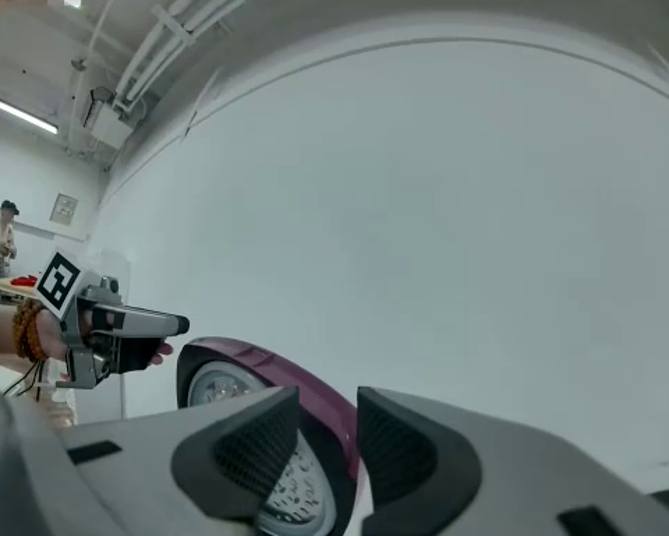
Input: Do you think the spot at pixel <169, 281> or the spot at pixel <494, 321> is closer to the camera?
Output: the spot at pixel <494, 321>
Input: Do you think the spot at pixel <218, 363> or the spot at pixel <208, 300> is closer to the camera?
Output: the spot at pixel <218, 363>
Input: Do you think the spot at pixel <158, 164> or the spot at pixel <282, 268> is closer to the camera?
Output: the spot at pixel <282, 268>
